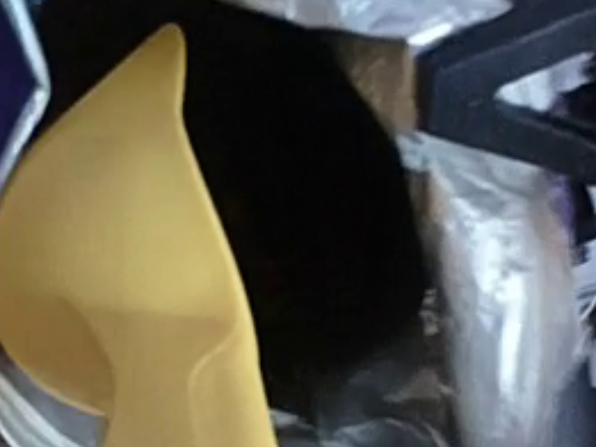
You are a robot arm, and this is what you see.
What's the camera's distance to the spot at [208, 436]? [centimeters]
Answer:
9.4
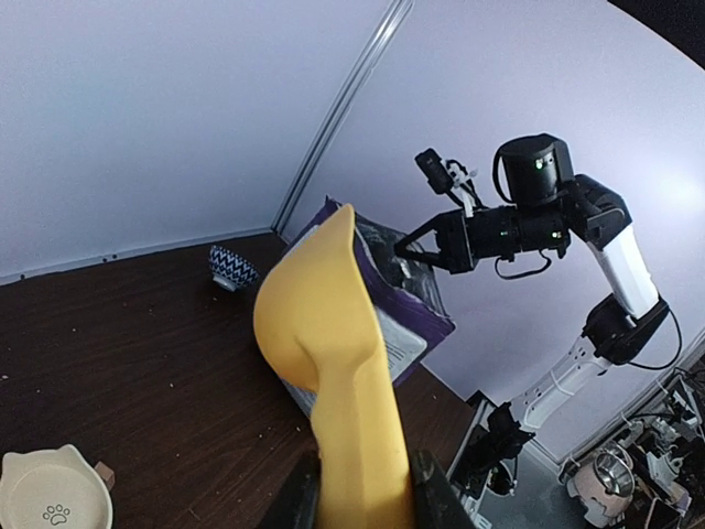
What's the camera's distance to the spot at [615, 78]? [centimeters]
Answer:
57.4
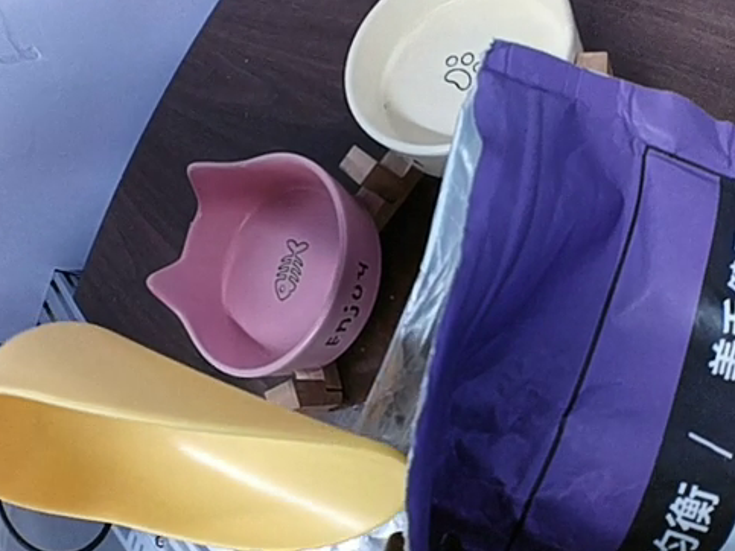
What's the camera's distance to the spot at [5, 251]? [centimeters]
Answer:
48.3
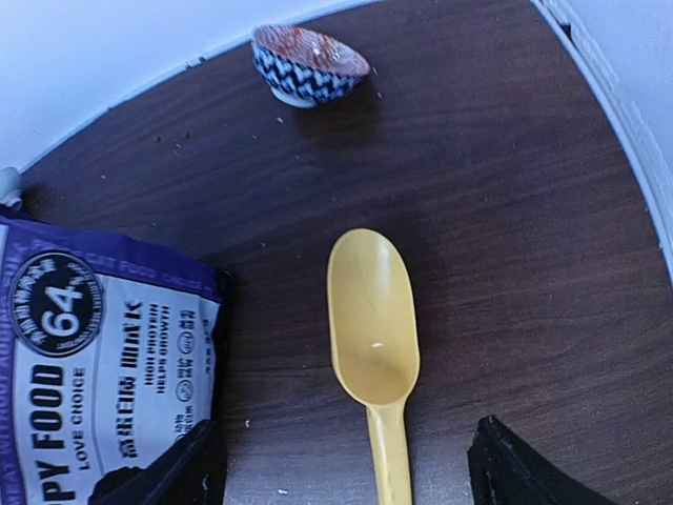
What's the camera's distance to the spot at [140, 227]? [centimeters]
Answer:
37.1
